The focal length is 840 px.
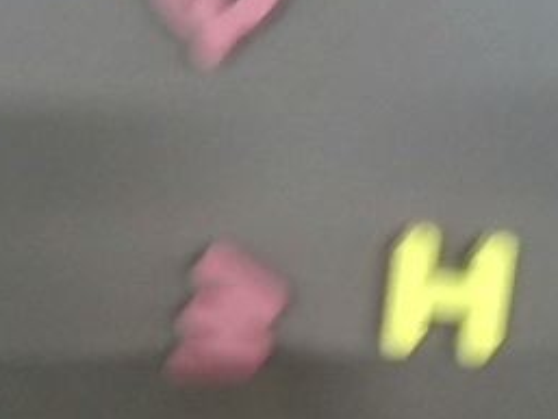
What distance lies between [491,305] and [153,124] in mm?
101

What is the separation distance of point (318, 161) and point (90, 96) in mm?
63

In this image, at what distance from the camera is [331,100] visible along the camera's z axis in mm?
220

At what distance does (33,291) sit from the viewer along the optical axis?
23.2cm

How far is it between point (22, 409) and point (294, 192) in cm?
9.9

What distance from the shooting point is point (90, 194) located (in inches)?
8.91

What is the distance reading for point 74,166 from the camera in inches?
8.85

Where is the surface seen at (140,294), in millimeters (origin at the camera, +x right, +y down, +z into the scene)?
(-38, 23, 232)

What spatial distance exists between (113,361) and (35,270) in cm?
3.3

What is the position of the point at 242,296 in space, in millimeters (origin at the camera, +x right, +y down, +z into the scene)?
(-10, 23, 224)

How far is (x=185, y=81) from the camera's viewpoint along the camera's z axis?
0.722 ft

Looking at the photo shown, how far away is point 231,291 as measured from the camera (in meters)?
0.22

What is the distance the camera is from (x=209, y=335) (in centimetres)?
22.7

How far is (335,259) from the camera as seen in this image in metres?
0.23

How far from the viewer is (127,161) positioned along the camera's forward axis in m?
0.22

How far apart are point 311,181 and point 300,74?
0.093 ft

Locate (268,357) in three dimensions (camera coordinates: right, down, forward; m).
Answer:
(-0.003, 0.040, 0.234)

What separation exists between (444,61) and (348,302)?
69 mm
